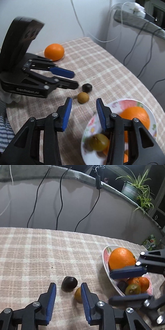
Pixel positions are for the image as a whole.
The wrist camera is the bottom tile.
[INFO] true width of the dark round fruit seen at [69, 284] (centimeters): 2.3
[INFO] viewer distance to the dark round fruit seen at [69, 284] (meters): 0.150
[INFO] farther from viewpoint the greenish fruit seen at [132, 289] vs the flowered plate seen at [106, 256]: flowered plate
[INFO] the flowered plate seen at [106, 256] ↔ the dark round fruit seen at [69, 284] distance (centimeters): 11.3
